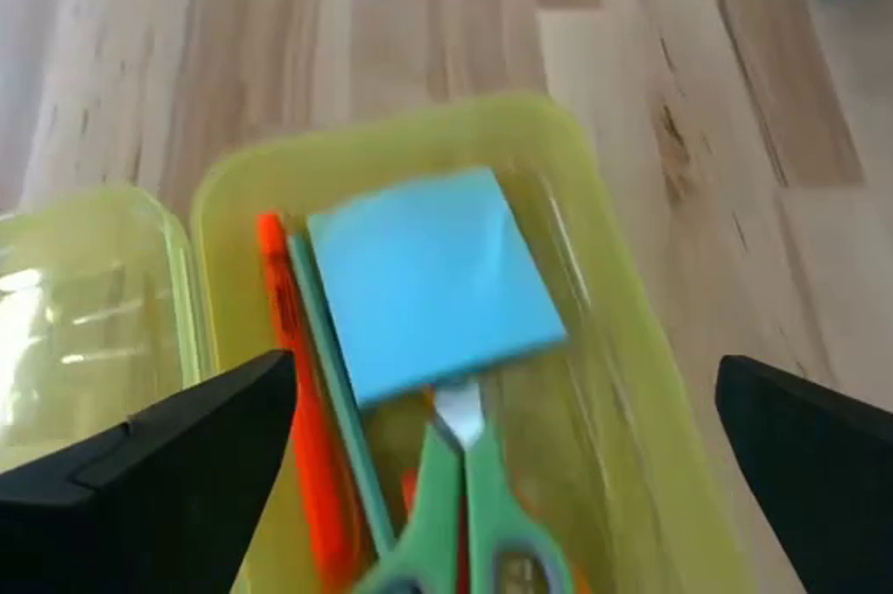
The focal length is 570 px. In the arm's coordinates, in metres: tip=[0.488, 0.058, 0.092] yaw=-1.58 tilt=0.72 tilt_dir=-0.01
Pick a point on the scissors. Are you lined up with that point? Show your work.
Scissors: at (419, 565)
Where the gripper would land if lowered vertically: (499, 433)
Offset right in the image: about -0.026 m
Offset up in the image: about -0.040 m
Image right, in the arm's axes = (cos(yaw), sin(yaw)) = (cos(-1.58), sin(-1.58)) = (-0.009, -1.000)
Image up, in the arm's axes = (-sin(yaw), cos(yaw)) = (1.000, -0.009)
Move = offset right * image right + offset up * image up = -0.026 * (-0.009, -1.000) + (-0.040) * (1.000, -0.009) = (-0.040, 0.026) m
Target = tip + move = (0.488, 0.058) + (-0.040, 0.026) = (0.448, 0.084) m
Distance to move = sqrt((-0.040)^2 + 0.026^2) = 0.048 m
Lined up (within 0.02 m)? 0.048 >= 0.02, so no
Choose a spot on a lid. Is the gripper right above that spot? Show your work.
Lid: at (51, 340)
Where the gripper would land if lowered vertically: (499, 433)
Offset right in the image: about -0.167 m
Offset up in the image: about 0.034 m
Image right, in the arm's axes = (cos(yaw), sin(yaw)) = (cos(-1.58), sin(-1.58)) = (-0.009, -1.000)
Image up, in the arm's axes = (-sin(yaw), cos(yaw)) = (1.000, -0.009)
Move = offset right * image right + offset up * image up = -0.167 * (-0.009, -1.000) + 0.034 * (1.000, -0.009) = (0.036, 0.167) m
Target = tip + move = (0.488, 0.058) + (0.036, 0.167) = (0.524, 0.225) m
Distance to move = sqrt(0.036^2 + 0.167^2) = 0.171 m
Lined up (within 0.02 m)? 0.171 >= 0.02, so no
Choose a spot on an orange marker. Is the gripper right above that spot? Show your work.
Orange marker: at (336, 550)
Where the gripper would land if lowered vertically: (499, 433)
Offset right in the image: about -0.052 m
Offset up in the image: about -0.036 m
Image right, in the arm's axes = (cos(yaw), sin(yaw)) = (cos(-1.58), sin(-1.58)) = (-0.009, -1.000)
Image up, in the arm's axes = (-sin(yaw), cos(yaw)) = (1.000, -0.009)
Move = offset right * image right + offset up * image up = -0.052 * (-0.009, -1.000) + (-0.036) * (1.000, -0.009) = (-0.036, 0.052) m
Target = tip + move = (0.488, 0.058) + (-0.036, 0.052) = (0.452, 0.110) m
Distance to move = sqrt((-0.036)^2 + 0.052^2) = 0.063 m
Lined up (within 0.02 m)? 0.063 >= 0.02, so no
